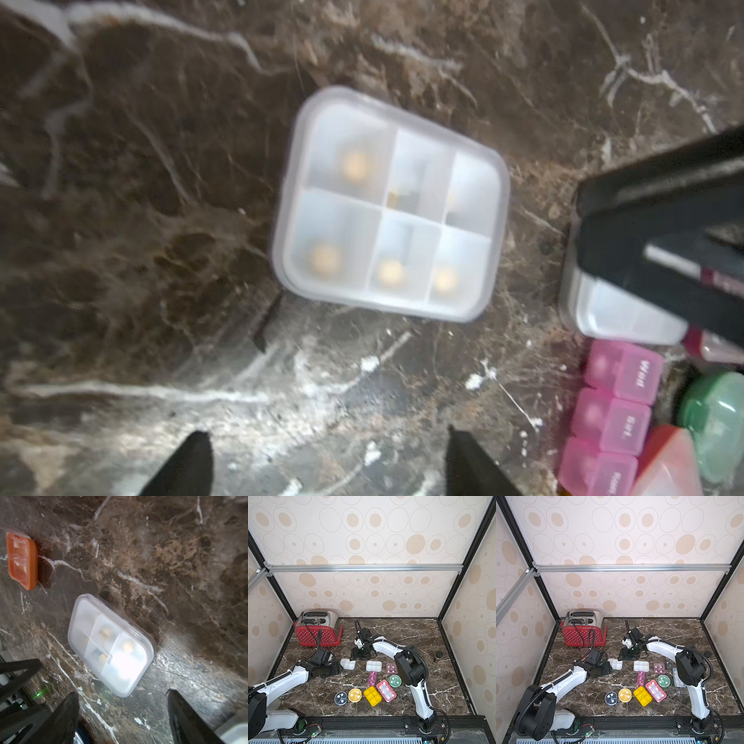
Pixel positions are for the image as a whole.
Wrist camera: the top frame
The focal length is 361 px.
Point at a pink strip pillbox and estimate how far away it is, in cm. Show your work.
Position in the image: (612, 422)
Edge pixels: (601, 450), (618, 398)
Span in pixels = √((618 - 601)² + (450 - 398)²) = 55 px
True span ≈ 2.8 cm
Distance from the camera = focal length × true span / span in pixels = 361 × 2.8 / 55 = 18.4 cm
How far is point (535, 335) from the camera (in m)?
0.200
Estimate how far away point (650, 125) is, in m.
0.223
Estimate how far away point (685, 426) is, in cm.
25.1
